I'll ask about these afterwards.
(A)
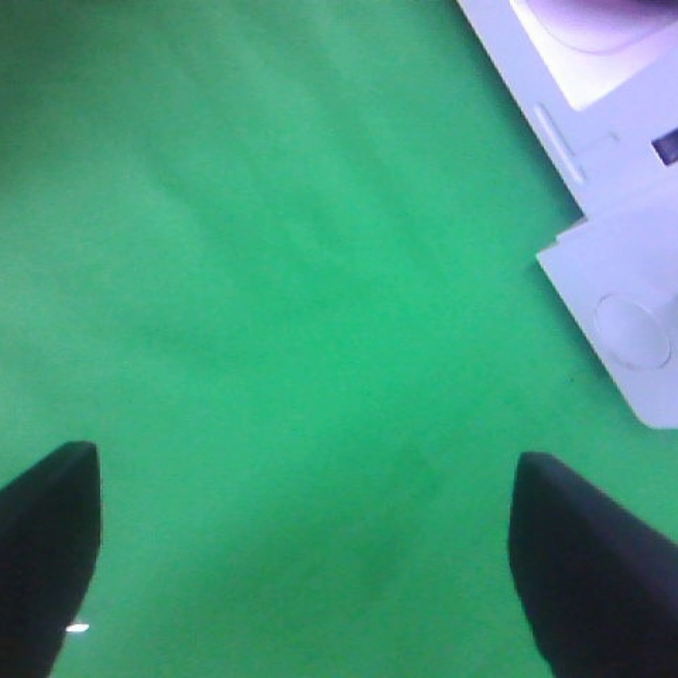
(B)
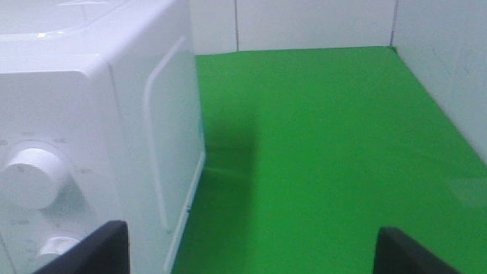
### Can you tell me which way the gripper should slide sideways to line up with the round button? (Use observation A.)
Right

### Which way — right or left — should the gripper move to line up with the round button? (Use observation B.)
Left

